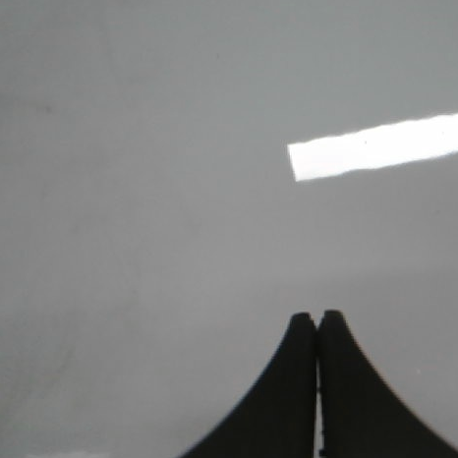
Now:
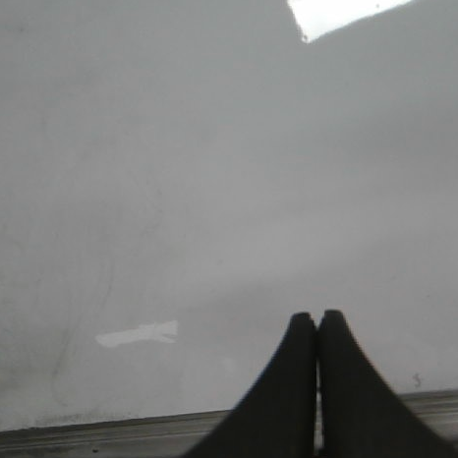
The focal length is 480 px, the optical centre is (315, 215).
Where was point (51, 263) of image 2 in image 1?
[15, 329]
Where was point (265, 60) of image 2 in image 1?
[266, 174]
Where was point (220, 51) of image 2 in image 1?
[228, 161]
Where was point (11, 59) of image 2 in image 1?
[38, 136]
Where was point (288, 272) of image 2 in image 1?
[250, 371]
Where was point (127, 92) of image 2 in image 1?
[136, 181]
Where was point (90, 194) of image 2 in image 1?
[76, 266]
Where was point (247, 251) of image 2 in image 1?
[214, 344]
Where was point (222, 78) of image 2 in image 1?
[225, 182]
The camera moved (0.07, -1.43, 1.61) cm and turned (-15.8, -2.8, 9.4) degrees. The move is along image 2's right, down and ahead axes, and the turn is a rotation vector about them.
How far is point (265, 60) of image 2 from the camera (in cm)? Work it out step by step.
Match in image 1: (266, 174)
Lens distortion: small
Without the rotation = (266, 174) rotated by (15.8, 2.8, -9.4) degrees = (270, 42)
Disparity in y = 42 - 60 = -18 px
Pixels from centre = 42 - 215 = -173 px
Depth = (focal length · move down - pixels from centre · move ahead) / disparity = (480 · (-1.43) - (-173) · 1.61) / (-18) = (-686.4 - (-278.53)) / (-18) = -407.87 / (-18) = 22.7 cm
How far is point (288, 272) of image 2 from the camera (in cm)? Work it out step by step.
Match in image 1: (250, 371)
Lens distortion: small
Without the rotation = (250, 371) rotated by (15.8, 2.8, -9.4) degrees = (291, 240)
Disparity in y = 240 - 272 = -32 px
Pixels from centre = 240 - 215 = 25 px
Depth = (focal length · move down - pixels from centre · move ahead) / disparity = (480 · (-1.43) - 25 · 1.61) / (-32) = (-686.4 - 40.25) / (-32) = -726.65 / (-32) = 22.7 cm
